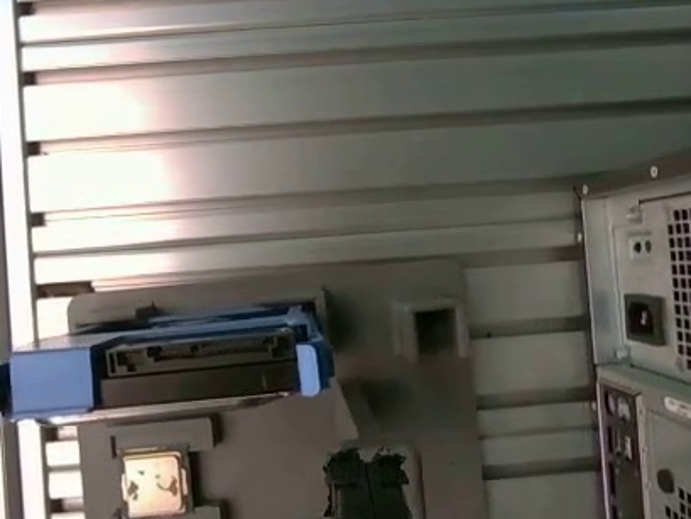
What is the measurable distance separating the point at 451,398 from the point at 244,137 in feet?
0.604

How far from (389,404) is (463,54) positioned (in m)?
0.199

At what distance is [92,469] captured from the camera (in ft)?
1.163

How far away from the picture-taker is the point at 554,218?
38.1 centimetres

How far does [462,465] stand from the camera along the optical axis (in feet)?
1.221

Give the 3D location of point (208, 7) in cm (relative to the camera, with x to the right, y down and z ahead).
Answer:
(-7.7, -14.1, 36.7)

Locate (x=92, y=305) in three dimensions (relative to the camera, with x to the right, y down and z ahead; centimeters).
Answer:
(-13.7, 2.5, 35.6)

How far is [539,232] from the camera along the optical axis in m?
0.380

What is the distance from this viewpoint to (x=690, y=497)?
292mm

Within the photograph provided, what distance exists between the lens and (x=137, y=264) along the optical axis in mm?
365

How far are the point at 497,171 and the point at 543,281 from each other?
2.62 inches

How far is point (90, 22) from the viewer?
0.363 metres

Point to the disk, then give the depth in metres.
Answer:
[198,360], 0.215 metres

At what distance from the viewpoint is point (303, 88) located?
0.371 m

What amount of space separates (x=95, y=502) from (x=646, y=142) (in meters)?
0.364
